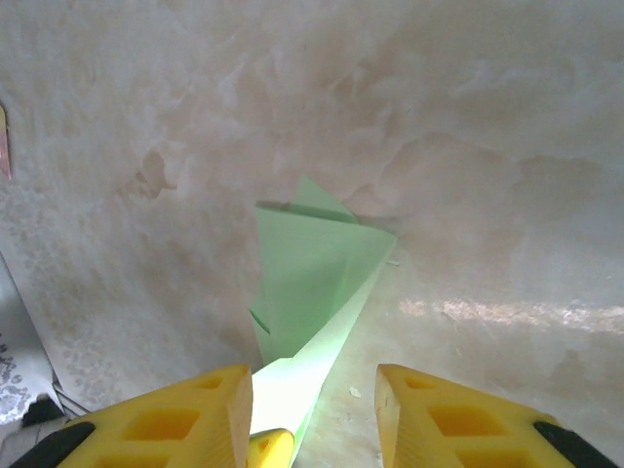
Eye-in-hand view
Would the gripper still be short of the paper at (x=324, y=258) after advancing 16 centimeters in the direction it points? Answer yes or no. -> No
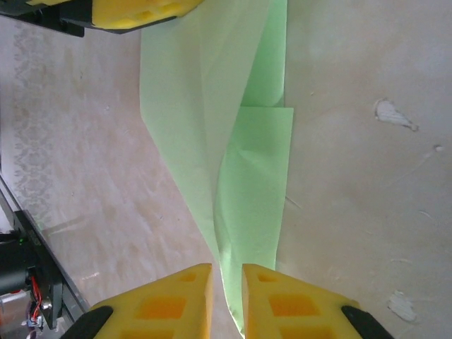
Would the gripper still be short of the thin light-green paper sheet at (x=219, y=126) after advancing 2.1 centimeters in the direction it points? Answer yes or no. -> Yes
